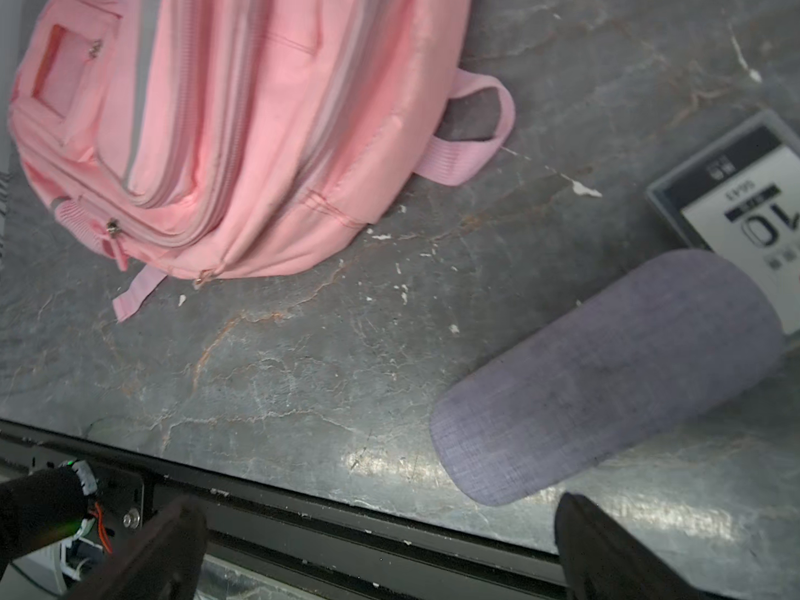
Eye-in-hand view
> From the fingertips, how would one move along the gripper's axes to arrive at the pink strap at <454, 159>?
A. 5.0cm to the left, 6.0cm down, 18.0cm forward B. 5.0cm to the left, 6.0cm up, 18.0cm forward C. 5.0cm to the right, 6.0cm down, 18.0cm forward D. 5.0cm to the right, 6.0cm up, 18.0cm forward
D
